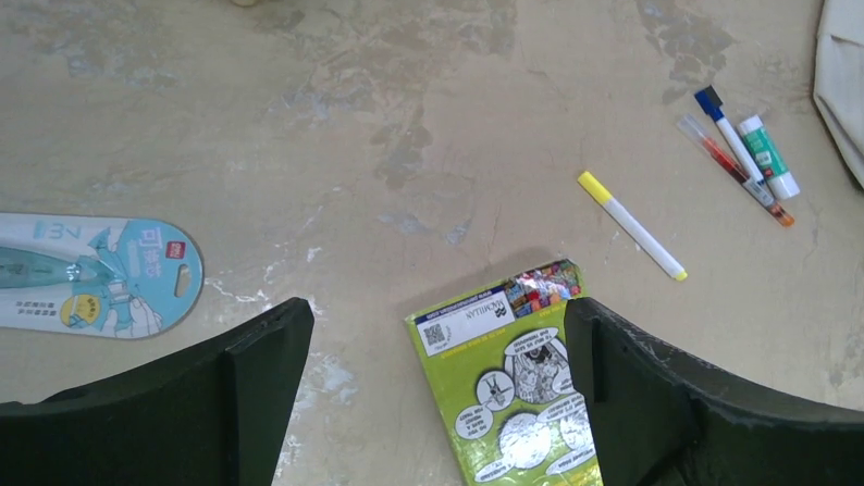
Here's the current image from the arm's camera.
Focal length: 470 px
Q: The blue blister pack stays where it is. Does the green book need to move up or down in the image to get there?
[A] down
[B] up
A: B
Q: Please indicate whether the green book is to the right or left of the gripper jaws in the image.
[A] right
[B] left
A: A
Q: To get to the blue blister pack, must the green book move right or left in the picture?
[A] right
[B] left
A: B
